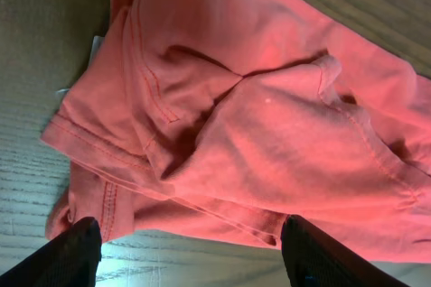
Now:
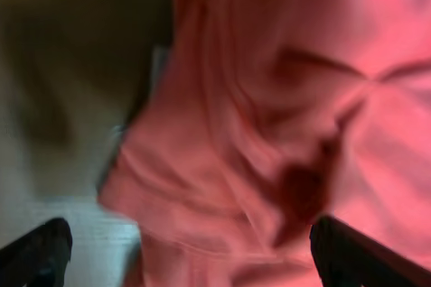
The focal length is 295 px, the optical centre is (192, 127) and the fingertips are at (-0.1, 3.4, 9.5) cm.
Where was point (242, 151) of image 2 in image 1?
[148, 112]
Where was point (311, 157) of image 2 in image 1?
[196, 122]
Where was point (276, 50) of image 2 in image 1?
[171, 45]
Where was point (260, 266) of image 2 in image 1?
[157, 204]
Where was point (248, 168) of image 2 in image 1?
[151, 125]
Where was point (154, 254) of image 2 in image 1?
[77, 175]
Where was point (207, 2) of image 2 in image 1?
[128, 9]
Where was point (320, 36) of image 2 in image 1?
[199, 41]
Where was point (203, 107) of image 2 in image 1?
[122, 76]
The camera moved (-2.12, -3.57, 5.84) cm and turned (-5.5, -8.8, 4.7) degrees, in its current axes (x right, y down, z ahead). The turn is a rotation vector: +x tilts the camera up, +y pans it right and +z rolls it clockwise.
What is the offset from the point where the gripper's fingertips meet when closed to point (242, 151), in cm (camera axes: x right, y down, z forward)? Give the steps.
Match in image 1: (148, 112)
Lens distortion: small
With the camera's turn undone = (148, 112) rotated by (5.5, 8.8, -4.7) degrees = (191, 85)
Disparity in y = 85 − 151 = -66 px
Pixels from centre = 85 − 127 = -42 px
Depth = (focal length × move down − pixels from centre × move ahead) / disparity = (295 × (-3.57) − (-42) × 5.84) / (-66) = (-1053.15 − (-245.28)) / (-66) = -807.87 / (-66) = 12.2 cm
Right of the camera = (x − centre x) × depth / focal length = (242 − 192) × 12.2 / 295 = 2.1 cm
Down from the camera = (y − centre y) × depth / focal length = (151 − 127) × 12.2 / 295 = 1.0 cm
Offset = (right, down, depth) − fingertips = (2.1, 1.0, 12.2) − (-0.1, 3.4, 9.5) = (2.2, -2.4, 2.7) cm
Would closing now pinch that exact spot? no
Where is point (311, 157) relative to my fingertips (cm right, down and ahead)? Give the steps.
Match in image 1: (196, 122)
Lens distortion: small
With the camera's turn undone = (196, 122) rotated by (5.5, 8.8, -4.7) degrees = (240, 91)
Disparity in x = 240 − 311 = -71 px
Pixels from centre = 240 − 192 = 48 px
Depth = (focal length × move right − pixels from centre × move ahead) / disparity = (295 × (-2.12) − 48 × 5.84) / (-71) = (-625.4 − 280.32) / (-71) = -905.72 / (-71) = 12.8 cm
Right of the camera = (x − centre x) × depth / focal length = (311 − 192) × 12.8 / 295 = 5.2 cm
Down from the camera = (y − centre y) × depth / focal length = (157 − 127) × 12.8 / 295 = 1.3 cm
Offset = (right, down, depth) − fingertips = (5.2, 1.3, 12.8) − (-0.1, 3.4, 9.5) = (5.3, -2.1, 3.3) cm
Would closing now pinch that exact spot? no
